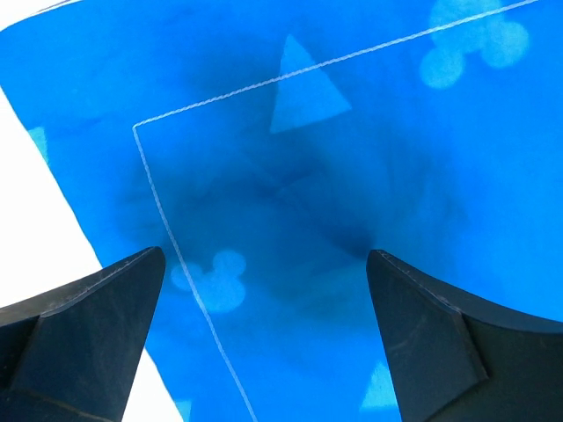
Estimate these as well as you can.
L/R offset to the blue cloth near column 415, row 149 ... Right: 0.059 meters
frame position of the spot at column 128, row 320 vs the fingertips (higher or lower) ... Lower
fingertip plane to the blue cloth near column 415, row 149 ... 0.024 meters
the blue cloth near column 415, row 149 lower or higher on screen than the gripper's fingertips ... Higher
